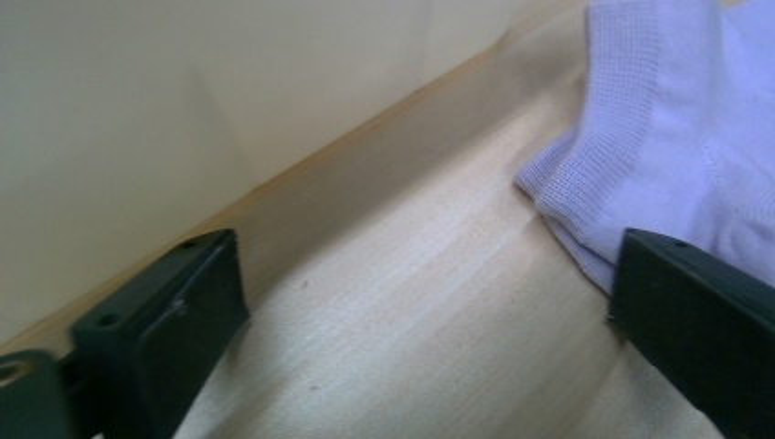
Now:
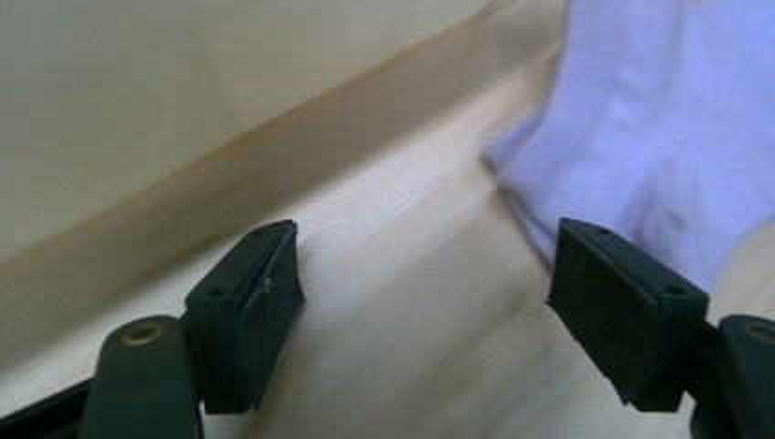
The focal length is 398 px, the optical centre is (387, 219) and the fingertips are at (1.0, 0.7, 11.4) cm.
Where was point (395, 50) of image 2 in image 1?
[412, 88]
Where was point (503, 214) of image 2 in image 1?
[550, 246]
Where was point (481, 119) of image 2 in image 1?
[511, 148]
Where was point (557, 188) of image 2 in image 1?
[606, 208]
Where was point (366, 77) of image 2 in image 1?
[384, 119]
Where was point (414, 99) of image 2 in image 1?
[436, 135]
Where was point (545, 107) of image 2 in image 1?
[578, 122]
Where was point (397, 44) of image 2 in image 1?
[413, 82]
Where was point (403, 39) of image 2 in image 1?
[419, 76]
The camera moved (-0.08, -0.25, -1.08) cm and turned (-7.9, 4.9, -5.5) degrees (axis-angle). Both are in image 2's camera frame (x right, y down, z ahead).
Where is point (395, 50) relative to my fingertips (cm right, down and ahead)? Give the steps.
Same point in image 1: (412, 88)
Lens distortion: small
With the camera's turn undone = (412, 88) rotated by (7.9, -4.9, 5.5) degrees = (394, 26)
Parallax in y = 26 - 50 = -24 px
Pixels from centre = 26 - 219 = -193 px
Depth = (focal length * move down - pixels from centre * move ahead) / parallax = (398 * (-0.25) - (-193) * (-1.08)) / (-24) = (-99.5 - 208.44) / (-24) = -307.94 / (-24) = 12.8 cm
Right of the camera = (x - centre x) * depth / focal length = (395 - 387) * 12.8 / 398 = 0.3 cm
Down from the camera = (y - centre y) * depth / focal length = (50 - 219) * 12.8 / 398 = -5.4 cm
Offset = (right, down, depth) - fingertips = (0.3, -5.4, 12.8) - (1.0, 0.7, 11.4) = (-0.7, -6.1, 1.4) cm
Is that point where the fingertips would close? no
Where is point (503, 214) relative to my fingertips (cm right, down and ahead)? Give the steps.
Same point in image 1: (550, 246)
Lens distortion: small
With the camera's turn undone = (550, 246) rotated by (7.9, -4.9, 5.5) degrees = (511, 205)
Parallax in y = 205 - 214 = -9 px, too small to triangulate
Depth by eye ≈ 12.0 cm
Right of the camera = (x - centre x) * depth / focal length = (503 - 387) * 12.0 / 398 = 3.5 cm
Down from the camera = (y - centre y) * depth / focal length = (214 - 219) * 12.0 / 398 = -0.2 cm
Offset = (right, down, depth) - fingertips = (3.5, -0.2, 12.0) - (1.0, 0.7, 11.4) = (2.5, -0.9, 0.6) cm
Is that point where the fingertips would close? maybe
